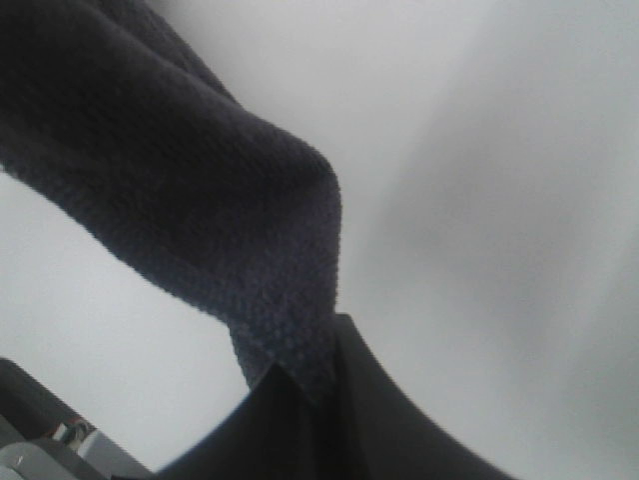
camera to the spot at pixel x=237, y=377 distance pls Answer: 36.6 cm
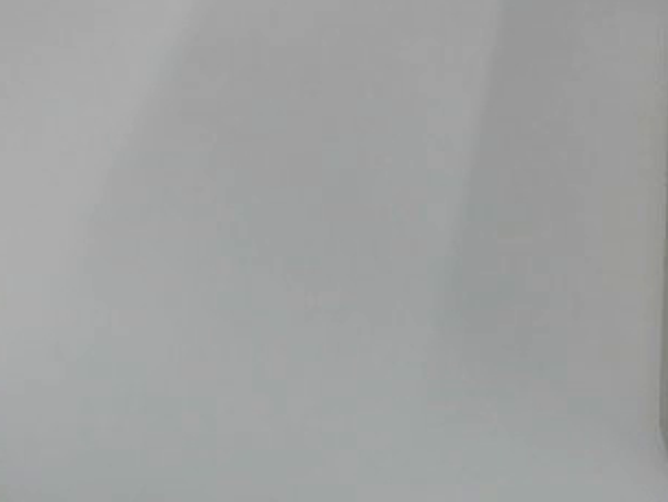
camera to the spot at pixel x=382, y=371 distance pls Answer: 42.4 cm
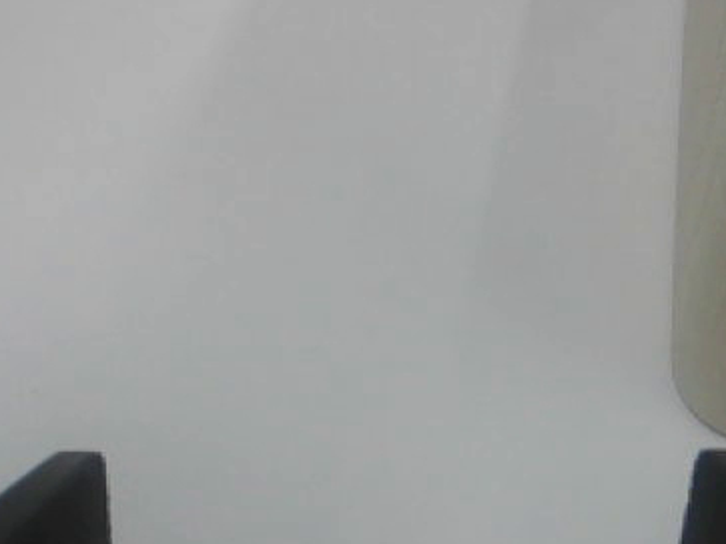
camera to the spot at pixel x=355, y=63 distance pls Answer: 52.6 cm
